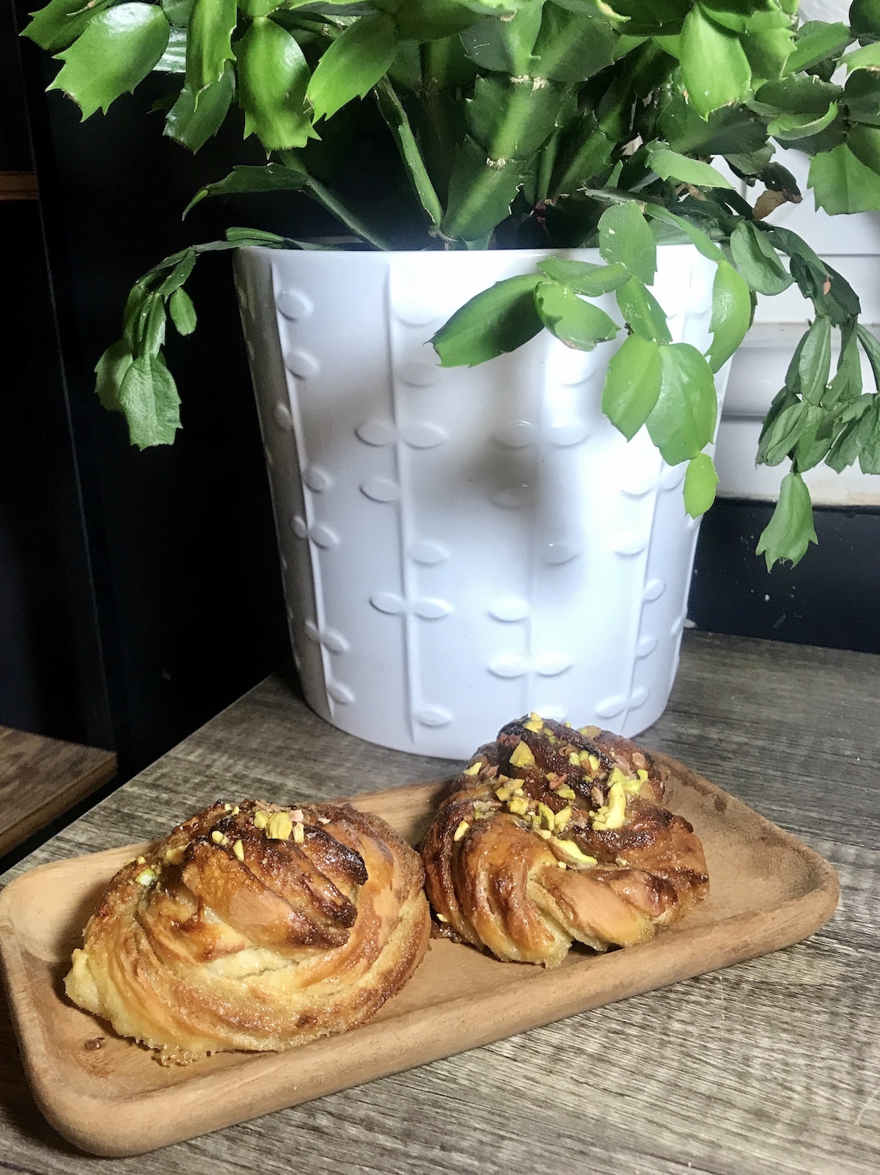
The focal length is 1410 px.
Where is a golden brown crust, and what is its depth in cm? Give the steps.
Position in the image: (255, 931)
Edges: (64, 983), (421, 881)
Size in pixels = sqrt((421 - 64)^2 + (983 - 881)^2) = 371 px
Real size ≈ 10.1 cm
Depth = focal length * real size / size in pixels = 1410 * 10.1 / 371 = 38.4 cm
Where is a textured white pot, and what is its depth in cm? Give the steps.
Position in the image: (462, 503)
Edges: (321, 253), (585, 722)
Size in pixels = sqrt((585 - 321)^2 + (722 - 253)^2) = 538 px
Real size ≈ 18.8 cm
Depth = focal length * real size / size in pixels = 1410 * 18.8 / 538 = 49.3 cm
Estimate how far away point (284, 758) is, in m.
0.545
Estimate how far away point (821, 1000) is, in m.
0.409
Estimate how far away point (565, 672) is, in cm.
51.5
